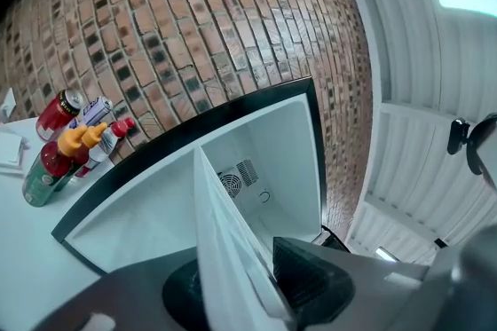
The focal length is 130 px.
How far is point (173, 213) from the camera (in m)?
0.36
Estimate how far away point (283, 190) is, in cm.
40.7
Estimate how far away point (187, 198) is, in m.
0.36
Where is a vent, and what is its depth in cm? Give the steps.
Position in the image: (249, 177)
Edge pixels: (242, 161), (253, 183)
Size in pixels = √((253 - 242)² + (183 - 161)²) = 25 px
True size ≈ 8.1 cm
Distance from the camera = focal length × true size / size in pixels = 130 × 8.1 / 25 = 42.1 cm
